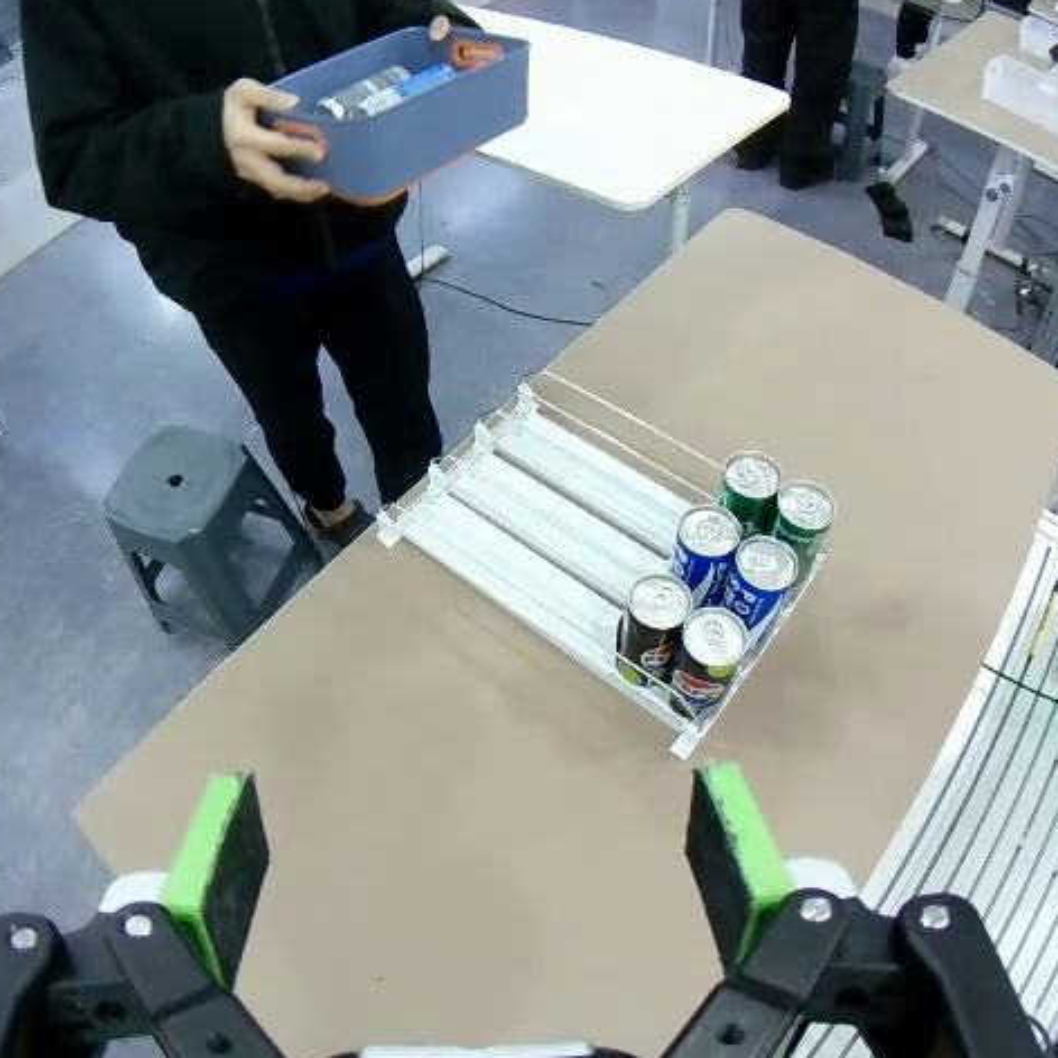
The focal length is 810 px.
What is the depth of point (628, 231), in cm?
252.5
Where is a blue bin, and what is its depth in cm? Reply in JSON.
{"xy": [377, 155], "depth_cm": 71.6}
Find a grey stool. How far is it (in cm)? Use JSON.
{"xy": [184, 494], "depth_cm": 148.3}
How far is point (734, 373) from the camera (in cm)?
92.1
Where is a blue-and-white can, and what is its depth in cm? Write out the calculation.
Position in the image: (707, 539)
Edges: (675, 545), (732, 565)
Apparent size = √((732 − 675)² + (565 − 545)²) = 60 px
True size ≈ 4.9 cm
Depth = focal length × true size / apparent size = 810 × 4.9 / 60 = 66.2 cm
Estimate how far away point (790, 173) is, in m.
2.598
